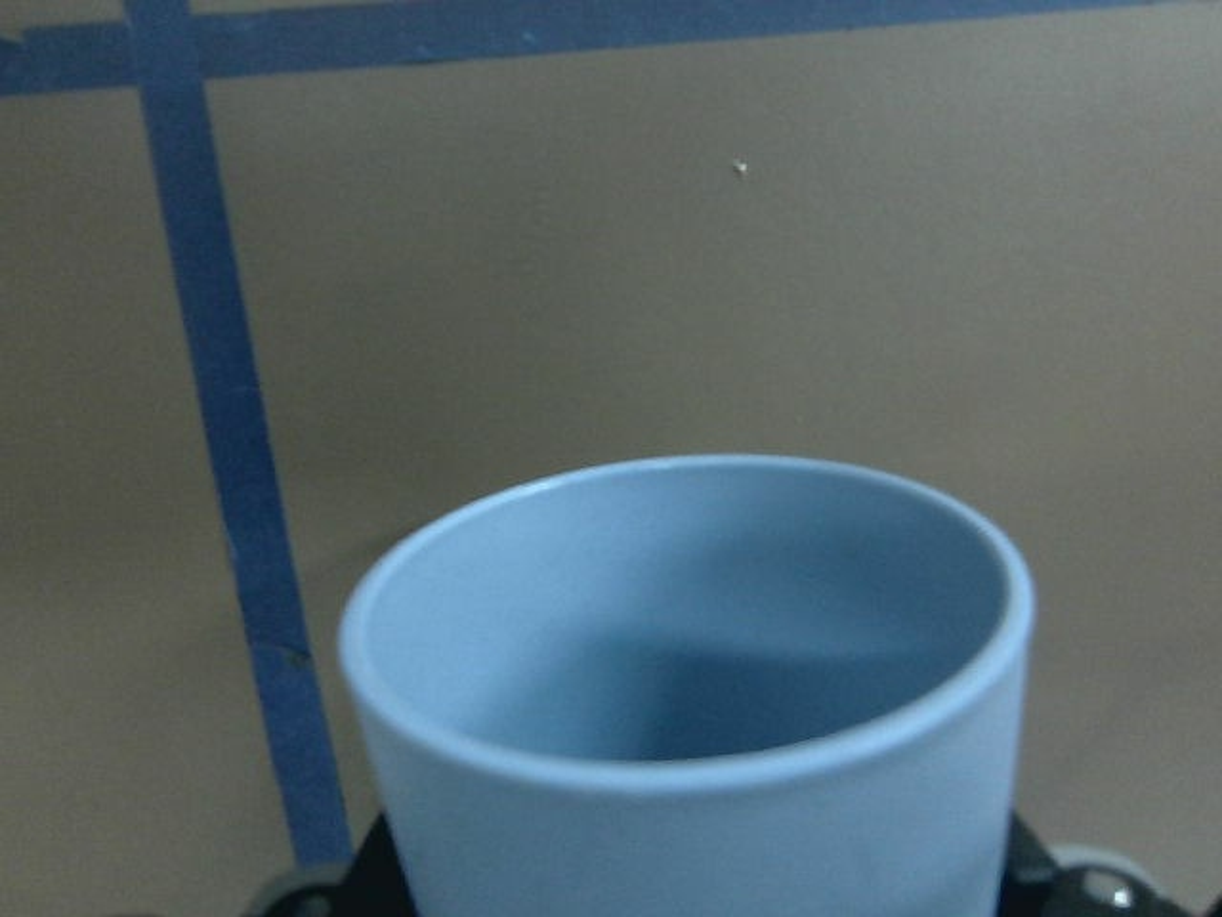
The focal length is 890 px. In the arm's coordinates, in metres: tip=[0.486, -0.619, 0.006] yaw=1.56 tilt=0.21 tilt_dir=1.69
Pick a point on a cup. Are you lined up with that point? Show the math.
Cup: pixel (690, 686)
Going straight down, the gripper lands at: (671, 765)
Error right in the image: about 0.003 m
Error up in the image: about 0.015 m
Image right, in the arm's axes = (cos(yaw), sin(yaw)) = (cos(1.56), sin(1.56)) = (0.011, 1.000)
Image up, in the arm's axes = (-sin(yaw), cos(yaw)) = (-1.000, 0.011)
Move = error right * image right + error up * image up = 0.003 * (0.011, 1.000) + 0.015 * (-1.000, 0.011) = (-0.015, 0.003) m
Goal = tip + move = (0.486, -0.619) + (-0.015, 0.003) = (0.471, -0.616) m
Distance to move = sqrt((-0.015)^2 + 0.003^2) = 0.015 m
Lined up (within 0.02 m)? 0.015 < 0.02, so yes
